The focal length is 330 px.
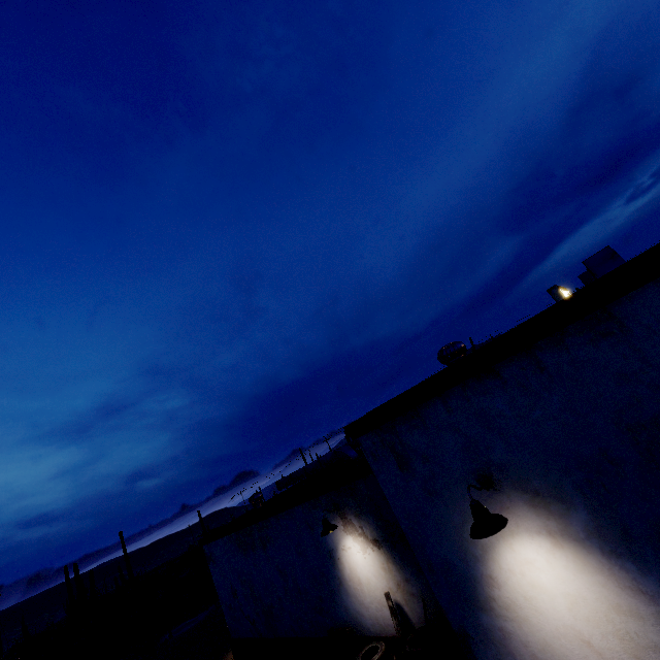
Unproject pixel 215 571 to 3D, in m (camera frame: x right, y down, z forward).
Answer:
(-4.27, 8.97, 12.24)

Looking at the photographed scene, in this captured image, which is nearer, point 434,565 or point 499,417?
point 499,417

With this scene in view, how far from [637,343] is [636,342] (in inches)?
0.5

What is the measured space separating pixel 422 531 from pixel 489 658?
5.28ft

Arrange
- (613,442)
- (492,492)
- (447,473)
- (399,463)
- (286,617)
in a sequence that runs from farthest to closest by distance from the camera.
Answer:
(286,617)
(399,463)
(447,473)
(492,492)
(613,442)

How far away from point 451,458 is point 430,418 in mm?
574

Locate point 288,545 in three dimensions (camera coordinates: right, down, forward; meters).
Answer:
(-1.18, 6.10, 9.36)

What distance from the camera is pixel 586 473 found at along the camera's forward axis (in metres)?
3.51

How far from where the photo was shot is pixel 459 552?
4.47 metres

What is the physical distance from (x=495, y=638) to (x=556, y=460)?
8.53ft

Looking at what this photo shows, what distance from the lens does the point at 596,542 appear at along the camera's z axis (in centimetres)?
349

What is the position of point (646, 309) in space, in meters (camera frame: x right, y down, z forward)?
(3.00, -0.19, 3.13)

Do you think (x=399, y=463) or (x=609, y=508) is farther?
(x=399, y=463)

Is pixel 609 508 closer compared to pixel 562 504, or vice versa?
pixel 609 508

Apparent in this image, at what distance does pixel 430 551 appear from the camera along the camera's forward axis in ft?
15.6

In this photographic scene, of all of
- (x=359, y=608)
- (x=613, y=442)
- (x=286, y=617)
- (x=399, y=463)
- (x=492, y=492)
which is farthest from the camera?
(x=286, y=617)

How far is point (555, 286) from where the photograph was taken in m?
17.2

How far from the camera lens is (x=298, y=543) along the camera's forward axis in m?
9.06

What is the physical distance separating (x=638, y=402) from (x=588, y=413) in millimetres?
421

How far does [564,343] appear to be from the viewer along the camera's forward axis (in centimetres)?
356

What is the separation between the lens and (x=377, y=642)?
703 cm

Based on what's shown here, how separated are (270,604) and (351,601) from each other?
3.67m

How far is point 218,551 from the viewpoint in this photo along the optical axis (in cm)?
1198
